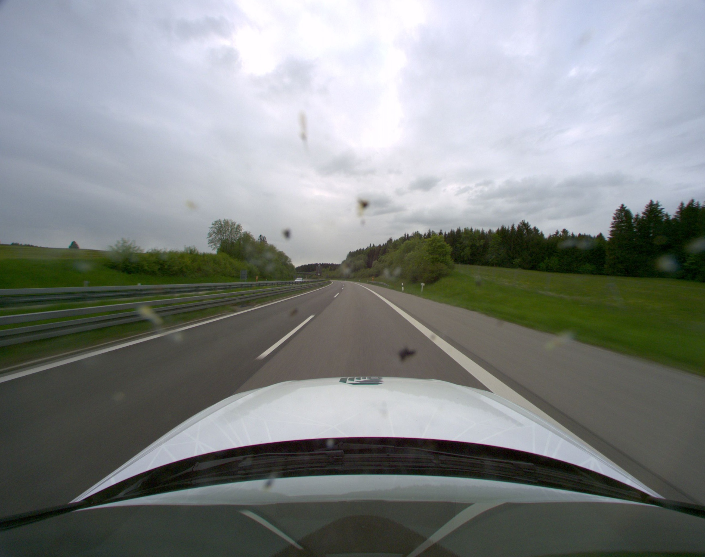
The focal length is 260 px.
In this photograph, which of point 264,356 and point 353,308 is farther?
point 353,308

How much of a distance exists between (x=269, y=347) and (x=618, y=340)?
7421mm

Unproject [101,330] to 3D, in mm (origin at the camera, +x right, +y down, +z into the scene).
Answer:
(-6689, 1377, 6890)

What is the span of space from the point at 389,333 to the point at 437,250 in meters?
31.9

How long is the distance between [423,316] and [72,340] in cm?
1001

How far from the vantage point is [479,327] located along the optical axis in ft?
25.7

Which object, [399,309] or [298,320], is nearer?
[298,320]

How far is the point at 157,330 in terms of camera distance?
323 inches

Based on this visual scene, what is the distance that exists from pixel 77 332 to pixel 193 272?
52.7 m

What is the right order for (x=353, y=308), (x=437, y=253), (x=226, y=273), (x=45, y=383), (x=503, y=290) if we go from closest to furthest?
(x=45, y=383)
(x=353, y=308)
(x=503, y=290)
(x=437, y=253)
(x=226, y=273)

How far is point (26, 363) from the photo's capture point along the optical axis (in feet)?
16.2

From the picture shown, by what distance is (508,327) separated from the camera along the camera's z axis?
7.83 meters

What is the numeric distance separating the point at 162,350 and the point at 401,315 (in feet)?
25.6

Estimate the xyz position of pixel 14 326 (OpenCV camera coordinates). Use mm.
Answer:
(-7336, 1053, 5647)

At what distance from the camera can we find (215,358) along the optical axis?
207 inches

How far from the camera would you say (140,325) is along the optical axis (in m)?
7.86

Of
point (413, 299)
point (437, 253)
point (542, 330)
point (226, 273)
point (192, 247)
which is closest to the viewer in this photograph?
point (542, 330)

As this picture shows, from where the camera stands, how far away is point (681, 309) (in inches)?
759

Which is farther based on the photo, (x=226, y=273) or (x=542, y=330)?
(x=226, y=273)

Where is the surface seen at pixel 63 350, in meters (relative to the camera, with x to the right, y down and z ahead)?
(-6.33, 1.57, 5.69)

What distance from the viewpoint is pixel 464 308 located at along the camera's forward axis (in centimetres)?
1272

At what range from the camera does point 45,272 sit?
27.3 meters

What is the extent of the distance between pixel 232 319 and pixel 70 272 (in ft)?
110
